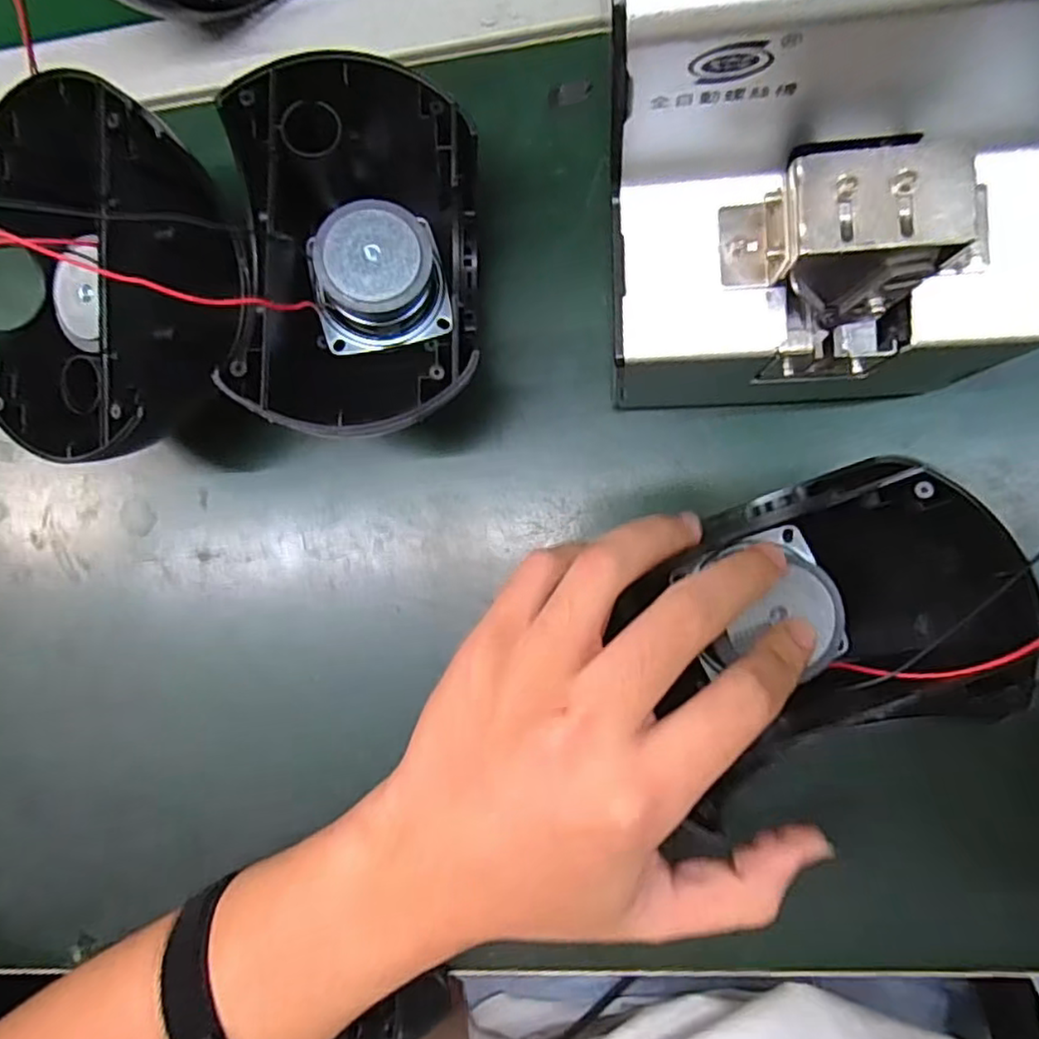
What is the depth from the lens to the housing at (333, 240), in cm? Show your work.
Edge pixels: (341, 51), (341, 437)
Actual size across the view ≈ 14.8 cm
Apparent size = 437 - 51 = 386 px
Focal length ≈ 660 px
Depth = focal length × actual size / apparent size = 660 × 14.8 / 386 = 25.3 cm
